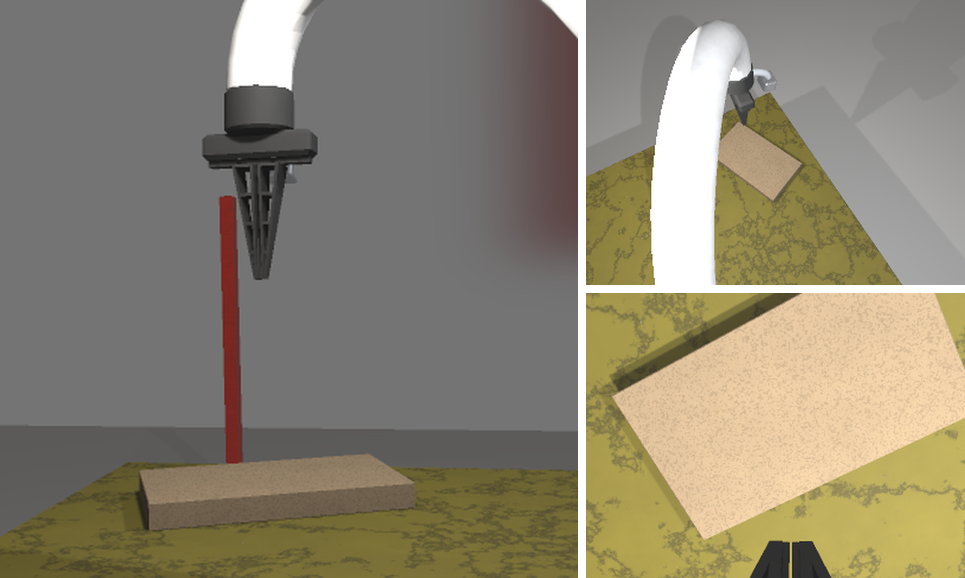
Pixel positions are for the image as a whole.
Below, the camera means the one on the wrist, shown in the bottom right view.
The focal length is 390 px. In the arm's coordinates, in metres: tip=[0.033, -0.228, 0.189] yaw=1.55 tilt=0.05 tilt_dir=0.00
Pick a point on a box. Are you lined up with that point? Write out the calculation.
Box: at (803, 392)
Spot straight below the gripper: (791, 407)
Gap right in the picture ≈ 0.009 m
Gap up in the picture ≈ 0.012 m
Picture right, in the arm's axes = (cos(yaw), sin(yaw)) = (cos(1.55), sin(1.55)) = (0.021, 1.000)
Picture up, in the arm's axes = (-sin(yaw), cos(yaw)) = (-1.000, 0.021)
Move = gap right × picture right + gap up × picture up = 0.009 × (0.021, 1.000) + 0.012 × (-1.000, 0.021) = (-0.012, 0.009) m
New position = tip + move = (0.033, -0.228) + (-0.012, 0.009) = (0.021, -0.219) m
Length of the move = √((-0.012)² + 0.009²) = 0.015 m
Lined up (within 0.02 m)? 0.015 < 0.02, so yes
